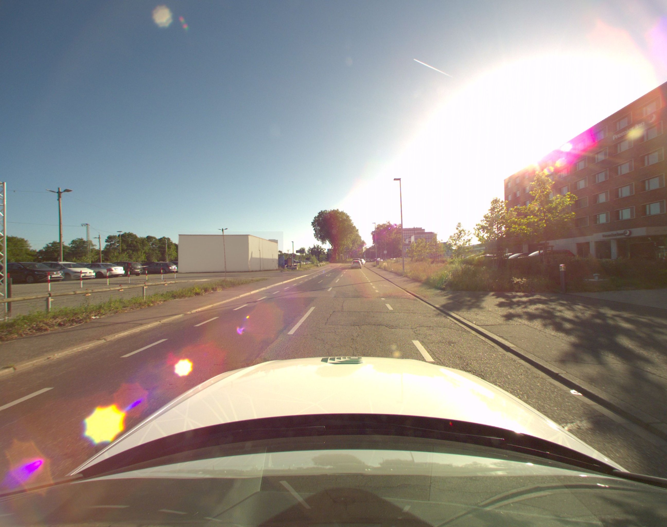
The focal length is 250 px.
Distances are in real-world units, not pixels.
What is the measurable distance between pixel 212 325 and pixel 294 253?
34.6 metres

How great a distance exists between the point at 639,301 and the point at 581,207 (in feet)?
149

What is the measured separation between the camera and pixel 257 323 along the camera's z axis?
5970 millimetres

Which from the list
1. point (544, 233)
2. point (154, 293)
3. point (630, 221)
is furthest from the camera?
point (630, 221)

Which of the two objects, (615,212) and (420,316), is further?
(615,212)

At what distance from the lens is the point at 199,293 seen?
39.4 feet

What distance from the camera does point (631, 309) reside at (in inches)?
248

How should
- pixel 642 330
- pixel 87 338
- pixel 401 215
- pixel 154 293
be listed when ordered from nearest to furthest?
1. pixel 642 330
2. pixel 87 338
3. pixel 154 293
4. pixel 401 215

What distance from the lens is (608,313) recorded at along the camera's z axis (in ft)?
19.7

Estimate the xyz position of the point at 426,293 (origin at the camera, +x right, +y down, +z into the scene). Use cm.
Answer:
(380, 132, 1073)

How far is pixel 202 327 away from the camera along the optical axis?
590cm

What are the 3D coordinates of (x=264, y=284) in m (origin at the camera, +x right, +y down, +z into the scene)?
(-4.74, 1.45, 16.03)

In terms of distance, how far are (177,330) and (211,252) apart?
76144 mm

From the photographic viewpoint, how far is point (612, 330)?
4833mm

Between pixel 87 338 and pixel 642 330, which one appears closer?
pixel 642 330

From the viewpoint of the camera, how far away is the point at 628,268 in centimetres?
1006

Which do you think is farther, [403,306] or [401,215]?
[401,215]

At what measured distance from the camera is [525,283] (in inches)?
414

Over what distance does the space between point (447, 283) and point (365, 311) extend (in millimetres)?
7206

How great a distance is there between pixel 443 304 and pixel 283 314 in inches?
202

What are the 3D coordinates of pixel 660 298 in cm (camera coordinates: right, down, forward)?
(943, 107, 730)

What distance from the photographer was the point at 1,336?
5.25 m

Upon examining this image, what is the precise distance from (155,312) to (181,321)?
1683mm
